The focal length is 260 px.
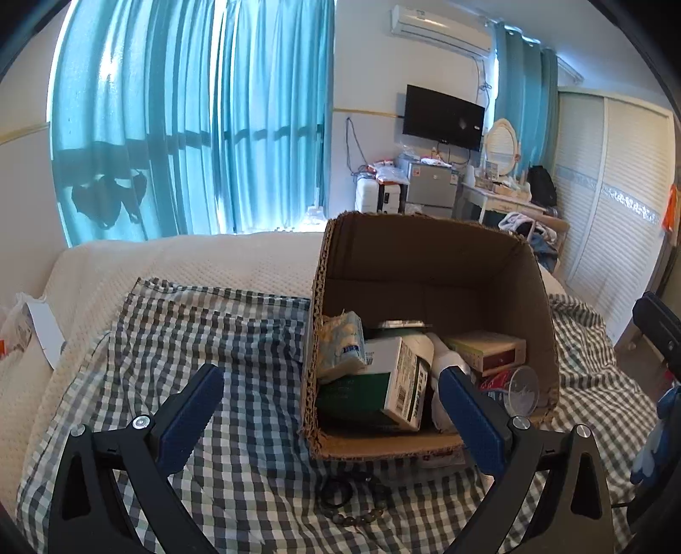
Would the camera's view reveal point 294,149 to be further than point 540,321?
Yes

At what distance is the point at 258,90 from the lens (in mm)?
1573

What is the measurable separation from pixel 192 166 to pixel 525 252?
189.7 centimetres

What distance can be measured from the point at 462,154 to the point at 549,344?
218.2 centimetres

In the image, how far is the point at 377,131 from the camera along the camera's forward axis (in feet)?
5.721

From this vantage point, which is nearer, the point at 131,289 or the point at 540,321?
the point at 540,321

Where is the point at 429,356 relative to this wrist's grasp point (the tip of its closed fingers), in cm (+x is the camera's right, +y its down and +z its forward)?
(10.5, 3.5, 13.0)

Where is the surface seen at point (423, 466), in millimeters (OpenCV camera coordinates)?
(109, 205, 243)

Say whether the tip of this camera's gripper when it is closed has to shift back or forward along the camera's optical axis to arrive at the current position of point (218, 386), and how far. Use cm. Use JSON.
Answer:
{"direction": "back", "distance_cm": 3.3}

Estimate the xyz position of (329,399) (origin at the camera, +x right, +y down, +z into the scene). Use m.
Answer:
(-0.001, 0.103, 0.237)

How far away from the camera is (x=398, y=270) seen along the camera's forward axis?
361 mm

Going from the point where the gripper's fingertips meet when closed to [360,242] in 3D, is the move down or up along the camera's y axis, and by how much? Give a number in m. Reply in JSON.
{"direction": "up", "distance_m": 0.093}

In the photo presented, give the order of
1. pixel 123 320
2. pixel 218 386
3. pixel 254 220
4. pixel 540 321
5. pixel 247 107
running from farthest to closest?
pixel 254 220 > pixel 247 107 > pixel 123 320 > pixel 540 321 > pixel 218 386

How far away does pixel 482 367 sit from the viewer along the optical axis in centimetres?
24.2

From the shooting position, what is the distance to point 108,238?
756mm

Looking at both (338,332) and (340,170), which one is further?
(340,170)

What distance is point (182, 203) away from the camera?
137.2 centimetres

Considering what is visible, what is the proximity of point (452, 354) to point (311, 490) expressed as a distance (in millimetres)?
211

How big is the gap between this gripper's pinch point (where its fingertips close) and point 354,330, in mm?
130

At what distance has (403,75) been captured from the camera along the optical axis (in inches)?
57.52

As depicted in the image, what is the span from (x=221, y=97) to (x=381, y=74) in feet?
4.125

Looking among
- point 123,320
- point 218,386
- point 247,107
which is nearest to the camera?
point 218,386

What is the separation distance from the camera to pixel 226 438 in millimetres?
227

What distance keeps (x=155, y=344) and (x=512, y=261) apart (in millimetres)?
500

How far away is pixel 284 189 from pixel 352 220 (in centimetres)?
200.8

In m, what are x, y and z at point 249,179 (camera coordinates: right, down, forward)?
(-0.687, -0.945, 1.987)

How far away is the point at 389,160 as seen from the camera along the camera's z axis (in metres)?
1.847
